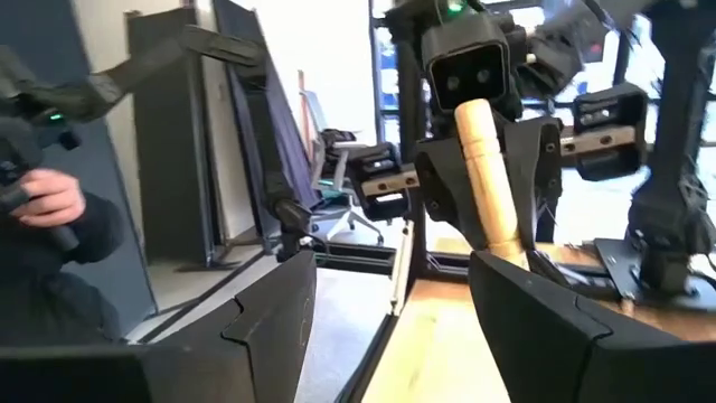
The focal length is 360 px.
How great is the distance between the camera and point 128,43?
2493 mm

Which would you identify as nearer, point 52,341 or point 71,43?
point 52,341

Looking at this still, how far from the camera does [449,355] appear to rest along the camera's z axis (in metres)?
0.449

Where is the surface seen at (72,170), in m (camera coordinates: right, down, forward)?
(-1.340, -0.139, 1.629)

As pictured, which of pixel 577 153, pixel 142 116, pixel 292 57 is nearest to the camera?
pixel 577 153

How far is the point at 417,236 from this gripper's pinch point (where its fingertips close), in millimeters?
505

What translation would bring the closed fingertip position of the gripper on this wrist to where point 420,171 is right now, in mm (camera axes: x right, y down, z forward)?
(24, -37, 118)

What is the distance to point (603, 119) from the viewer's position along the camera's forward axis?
21.6 cm

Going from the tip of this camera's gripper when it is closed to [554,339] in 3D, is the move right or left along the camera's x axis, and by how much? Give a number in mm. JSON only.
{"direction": "right", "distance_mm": 25}

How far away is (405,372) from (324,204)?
2.938 metres

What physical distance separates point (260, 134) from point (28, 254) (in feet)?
1.153

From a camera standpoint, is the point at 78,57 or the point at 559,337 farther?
the point at 78,57

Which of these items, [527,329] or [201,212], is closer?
[527,329]

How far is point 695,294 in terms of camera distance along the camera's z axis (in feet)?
1.640

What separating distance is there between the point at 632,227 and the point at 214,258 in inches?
107.25

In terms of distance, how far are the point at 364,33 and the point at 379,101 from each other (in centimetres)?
63.1

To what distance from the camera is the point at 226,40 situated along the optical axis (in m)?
0.494

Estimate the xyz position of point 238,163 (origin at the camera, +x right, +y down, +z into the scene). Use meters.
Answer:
(-1.003, -0.294, 2.857)

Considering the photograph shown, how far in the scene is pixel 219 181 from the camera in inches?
108.23

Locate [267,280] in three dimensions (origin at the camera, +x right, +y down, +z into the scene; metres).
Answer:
(-0.022, 0.018, 0.083)

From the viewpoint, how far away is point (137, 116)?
8.317 feet

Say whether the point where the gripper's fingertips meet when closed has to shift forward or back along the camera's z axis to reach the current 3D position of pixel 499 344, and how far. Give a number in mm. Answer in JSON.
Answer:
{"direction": "back", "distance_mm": 22}

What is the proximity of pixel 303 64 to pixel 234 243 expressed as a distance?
173.3 centimetres

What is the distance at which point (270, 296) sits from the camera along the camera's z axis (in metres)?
0.075

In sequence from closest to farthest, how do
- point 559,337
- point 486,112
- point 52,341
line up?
point 559,337, point 486,112, point 52,341

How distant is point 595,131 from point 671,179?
36.1 centimetres

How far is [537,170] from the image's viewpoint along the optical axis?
0.216m
